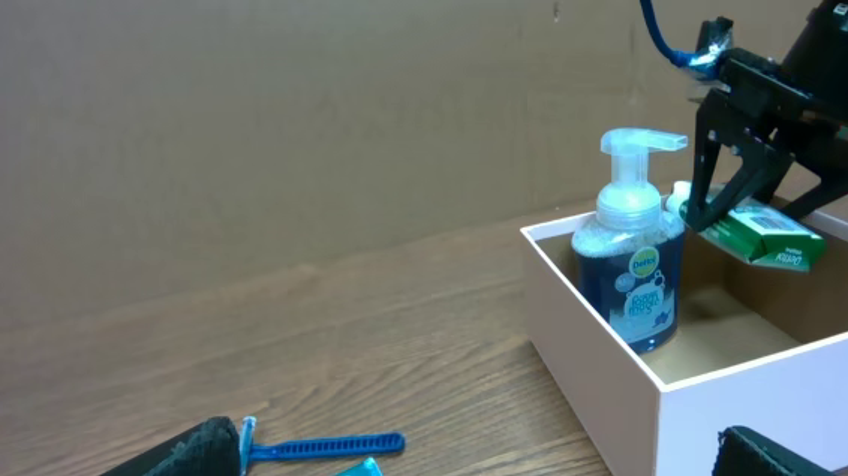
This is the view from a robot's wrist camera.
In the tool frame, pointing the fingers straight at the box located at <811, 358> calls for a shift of 14.7 cm right and 5.7 cm down.
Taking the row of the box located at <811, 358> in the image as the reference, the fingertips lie below it.
